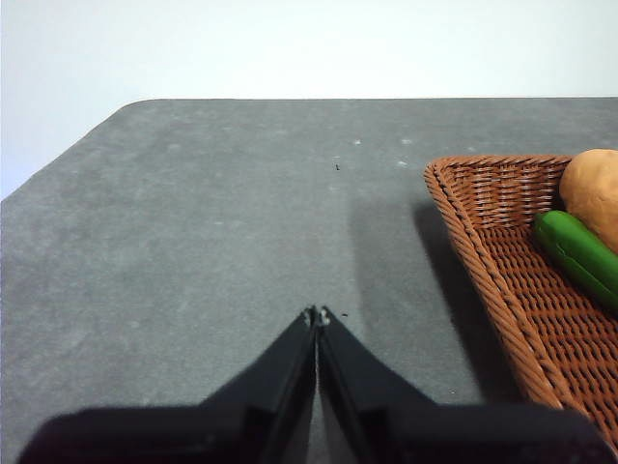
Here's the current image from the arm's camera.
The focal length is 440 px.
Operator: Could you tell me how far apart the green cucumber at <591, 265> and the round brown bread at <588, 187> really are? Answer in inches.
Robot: 2.8 inches
